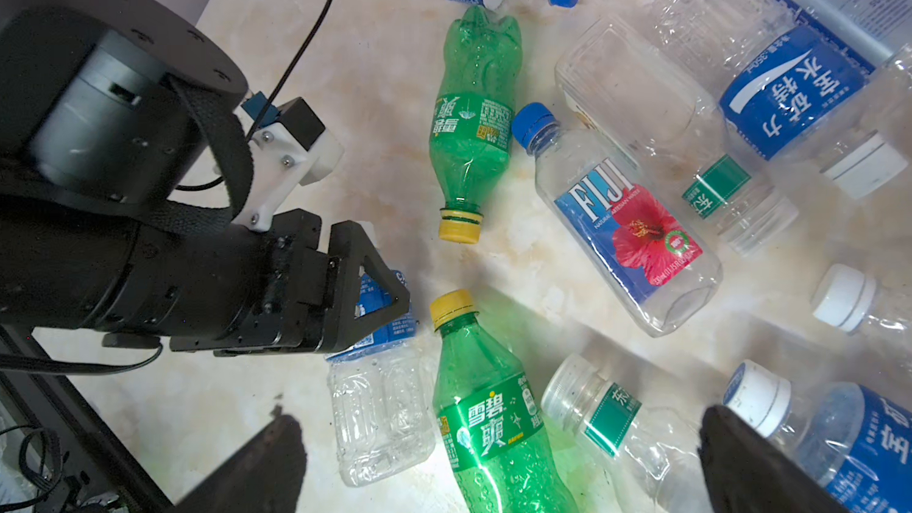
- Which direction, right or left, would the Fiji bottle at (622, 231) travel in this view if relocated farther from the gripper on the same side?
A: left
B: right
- B
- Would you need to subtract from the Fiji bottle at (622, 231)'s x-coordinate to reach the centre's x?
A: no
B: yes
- B
